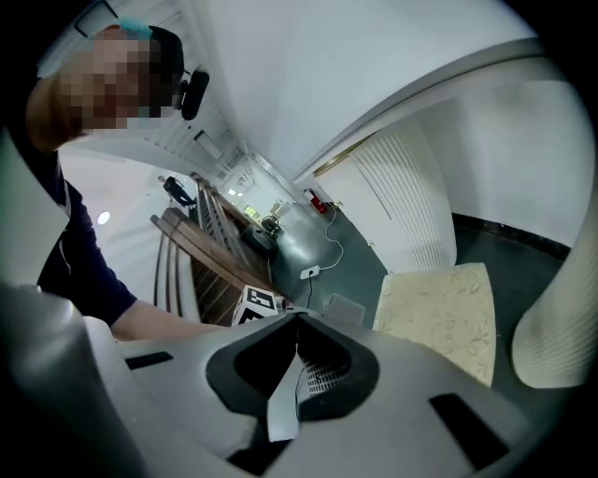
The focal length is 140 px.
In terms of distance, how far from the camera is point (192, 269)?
89.67 inches

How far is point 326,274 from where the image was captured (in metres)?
1.186

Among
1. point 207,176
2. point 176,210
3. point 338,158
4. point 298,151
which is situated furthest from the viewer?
point 207,176

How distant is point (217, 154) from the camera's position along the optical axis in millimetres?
2372

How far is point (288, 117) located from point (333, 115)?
1.694 ft

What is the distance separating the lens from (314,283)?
121.7 cm

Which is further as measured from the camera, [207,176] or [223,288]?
[207,176]

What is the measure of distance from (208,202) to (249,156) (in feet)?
7.249

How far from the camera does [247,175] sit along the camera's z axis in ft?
12.514

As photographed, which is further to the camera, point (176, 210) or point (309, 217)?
point (309, 217)

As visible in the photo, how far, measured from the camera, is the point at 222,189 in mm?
3791

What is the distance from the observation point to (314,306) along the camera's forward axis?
102.5cm

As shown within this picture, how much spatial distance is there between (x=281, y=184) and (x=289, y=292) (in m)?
2.939

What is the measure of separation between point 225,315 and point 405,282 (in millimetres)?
2120

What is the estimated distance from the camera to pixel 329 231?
166.1cm

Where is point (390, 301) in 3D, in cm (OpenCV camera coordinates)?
(21.0, 13.9, 27.8)

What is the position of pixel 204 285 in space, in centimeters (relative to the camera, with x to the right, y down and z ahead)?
(-152.9, 72.1, 198.4)

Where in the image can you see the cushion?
(439, 314)
